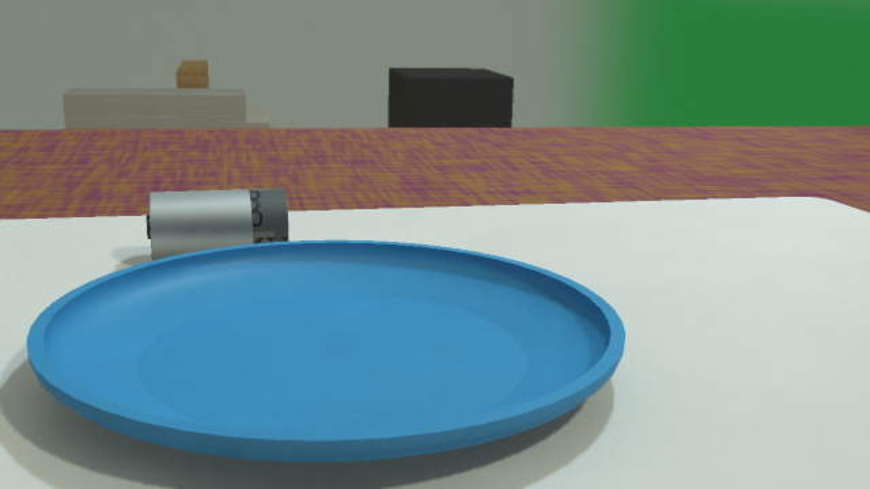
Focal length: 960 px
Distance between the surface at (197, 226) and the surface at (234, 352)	96 millimetres
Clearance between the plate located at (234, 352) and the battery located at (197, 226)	22 millimetres
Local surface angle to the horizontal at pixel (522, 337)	11 deg
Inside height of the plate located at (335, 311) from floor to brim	12 millimetres
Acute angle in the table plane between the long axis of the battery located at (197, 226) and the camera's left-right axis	16 deg
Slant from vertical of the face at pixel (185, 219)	24 deg
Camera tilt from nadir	75 deg
